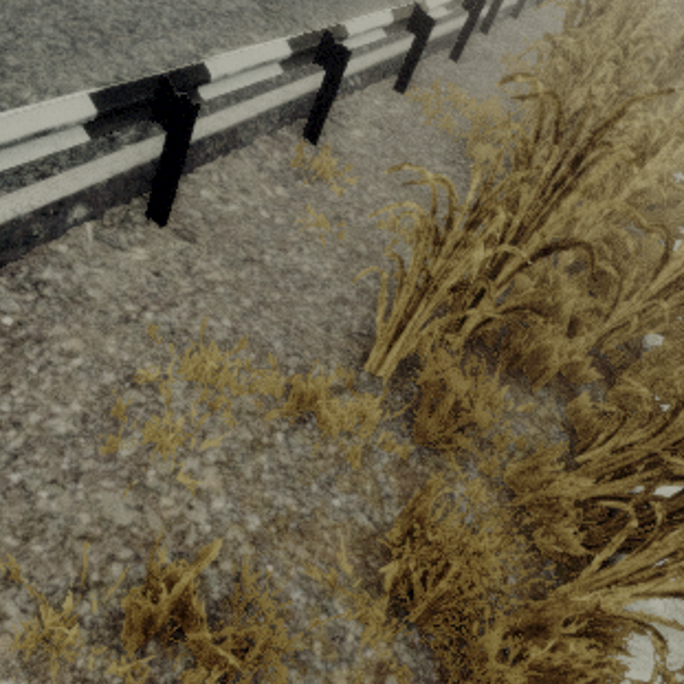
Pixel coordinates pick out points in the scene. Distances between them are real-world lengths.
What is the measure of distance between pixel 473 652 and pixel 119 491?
1577 mm

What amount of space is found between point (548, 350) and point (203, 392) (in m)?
2.27

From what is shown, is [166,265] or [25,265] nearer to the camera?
[25,265]

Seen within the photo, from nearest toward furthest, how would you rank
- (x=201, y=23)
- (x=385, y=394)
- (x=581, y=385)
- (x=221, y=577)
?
(x=221, y=577) < (x=385, y=394) < (x=581, y=385) < (x=201, y=23)

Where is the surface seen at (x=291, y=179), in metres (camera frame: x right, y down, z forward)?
(-0.40, -1.30, 5.41)

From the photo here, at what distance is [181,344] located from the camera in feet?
12.7

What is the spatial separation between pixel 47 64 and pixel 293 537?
3.82 meters

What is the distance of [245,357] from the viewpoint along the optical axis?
3864 mm

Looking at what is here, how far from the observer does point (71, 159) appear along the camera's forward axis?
14.3ft

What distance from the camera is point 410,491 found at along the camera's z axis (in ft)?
12.3

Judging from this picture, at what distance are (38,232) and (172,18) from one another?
3326 millimetres

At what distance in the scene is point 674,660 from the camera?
13.9ft

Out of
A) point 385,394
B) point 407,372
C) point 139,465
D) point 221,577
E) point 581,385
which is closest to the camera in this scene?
point 221,577

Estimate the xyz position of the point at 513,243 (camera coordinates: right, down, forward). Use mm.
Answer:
(1007, -600, 4066)

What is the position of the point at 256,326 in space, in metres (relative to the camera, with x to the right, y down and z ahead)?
(-0.50, -0.12, 4.16)

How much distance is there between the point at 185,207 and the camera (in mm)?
4662

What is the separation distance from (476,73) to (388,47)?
5.12 ft

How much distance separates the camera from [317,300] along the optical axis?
4524 millimetres

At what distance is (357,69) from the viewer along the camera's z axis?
715 cm

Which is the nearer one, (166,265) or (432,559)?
(432,559)

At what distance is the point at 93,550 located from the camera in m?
3.00

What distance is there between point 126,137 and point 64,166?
0.59m

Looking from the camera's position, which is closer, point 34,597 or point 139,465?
point 34,597
